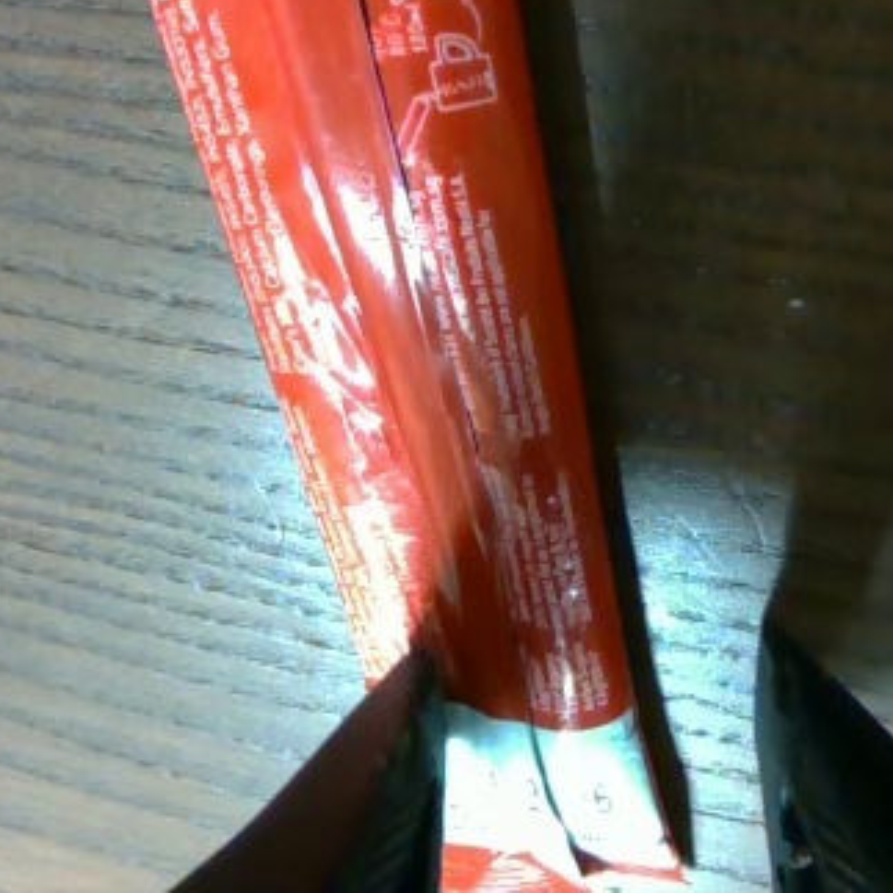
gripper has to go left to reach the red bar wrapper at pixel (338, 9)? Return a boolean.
True
